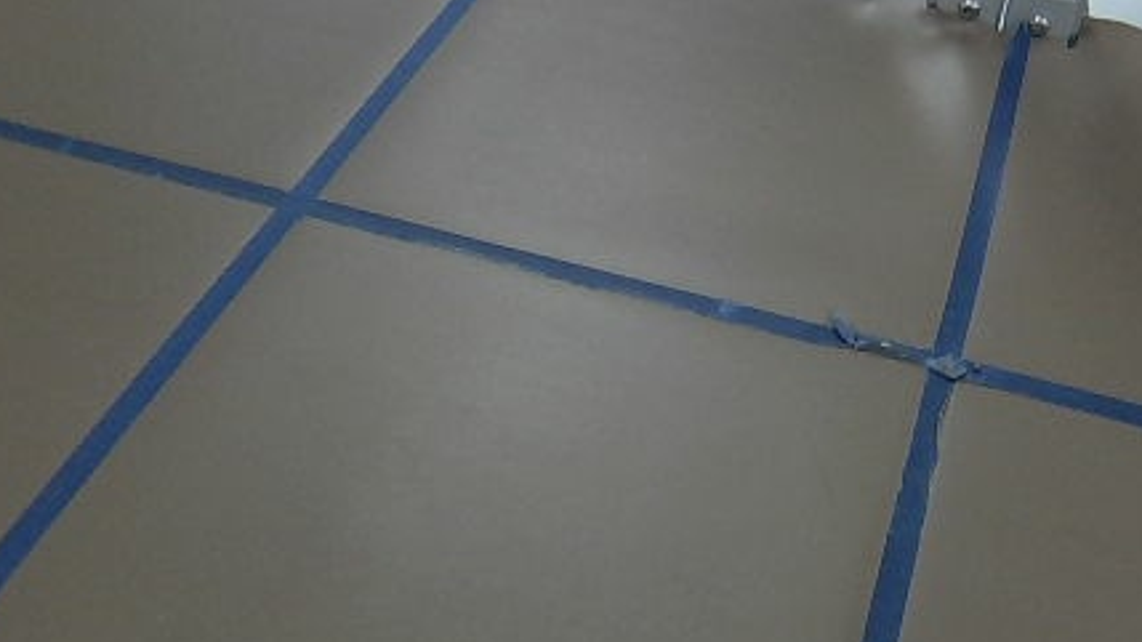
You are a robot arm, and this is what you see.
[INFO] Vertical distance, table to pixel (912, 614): 0.0 centimeters.
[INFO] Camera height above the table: 31.1 centimeters.
